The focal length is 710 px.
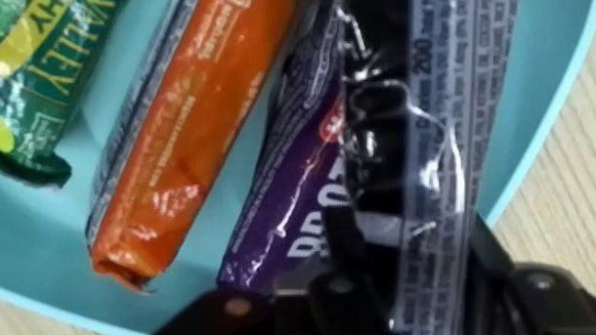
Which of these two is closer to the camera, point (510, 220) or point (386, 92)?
point (386, 92)

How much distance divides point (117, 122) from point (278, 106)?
4.6 cm

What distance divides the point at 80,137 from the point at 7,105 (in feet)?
0.115

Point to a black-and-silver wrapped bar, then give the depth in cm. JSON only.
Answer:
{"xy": [440, 47], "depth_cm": 13.2}

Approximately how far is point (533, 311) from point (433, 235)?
0.098 ft

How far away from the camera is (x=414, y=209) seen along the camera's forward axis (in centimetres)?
14.1

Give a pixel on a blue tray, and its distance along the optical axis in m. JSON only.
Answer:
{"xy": [1, 242], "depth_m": 0.214}

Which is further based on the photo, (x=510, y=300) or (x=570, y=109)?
(x=570, y=109)

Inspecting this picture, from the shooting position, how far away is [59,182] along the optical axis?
200 mm

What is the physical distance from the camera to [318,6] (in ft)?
0.642

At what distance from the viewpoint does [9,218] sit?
0.220 metres

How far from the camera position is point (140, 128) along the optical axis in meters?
0.178

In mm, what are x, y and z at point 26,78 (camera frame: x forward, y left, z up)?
(181, 70, 23)

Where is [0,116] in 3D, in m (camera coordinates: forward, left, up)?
(0.184, 0.078, 0.013)

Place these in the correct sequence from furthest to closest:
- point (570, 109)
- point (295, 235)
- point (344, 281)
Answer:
point (570, 109) > point (295, 235) > point (344, 281)

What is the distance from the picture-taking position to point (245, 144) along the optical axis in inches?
8.93

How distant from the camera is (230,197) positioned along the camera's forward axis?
0.233m

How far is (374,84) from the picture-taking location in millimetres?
136

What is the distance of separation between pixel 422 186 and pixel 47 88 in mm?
102
